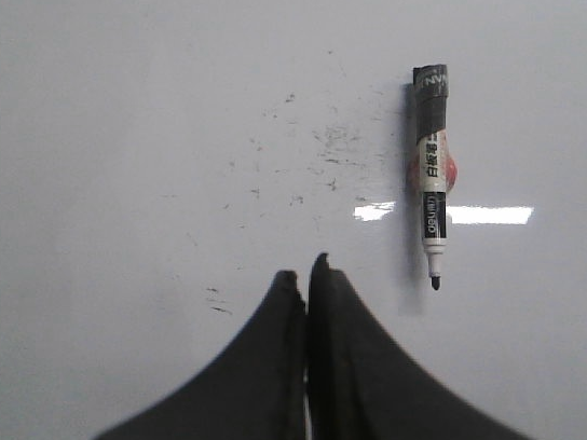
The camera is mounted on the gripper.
The distance between the lens and point (180, 356) is 358 mm.
The distance between the lens and point (553, 93) is 347 mm.
In this image, the depth of point (325, 228) is roughly 345 mm.
In camera coordinates, point (469, 59) has a depth of 351 mm.
In camera coordinates, point (526, 306) has a depth of 342 mm.
From the viewpoint of this photo, point (219, 163) is 349 mm away.
From the look of it, point (49, 151) is 356 mm from the camera.
